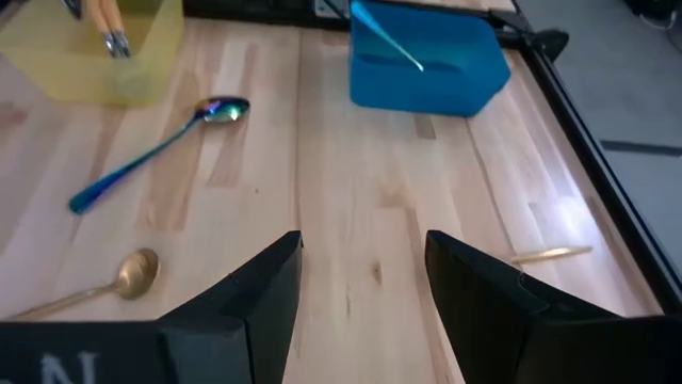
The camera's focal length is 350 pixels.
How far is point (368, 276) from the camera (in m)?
0.306
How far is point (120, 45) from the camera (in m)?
0.393
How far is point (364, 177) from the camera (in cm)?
36.6
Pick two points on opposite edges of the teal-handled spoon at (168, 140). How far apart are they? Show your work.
Actual span ~ 19.1 cm
Endpoints: (68, 201), (239, 98)
Span in the image = sqrt((239 - 68)**2 + (201 - 98)**2) = 200 px
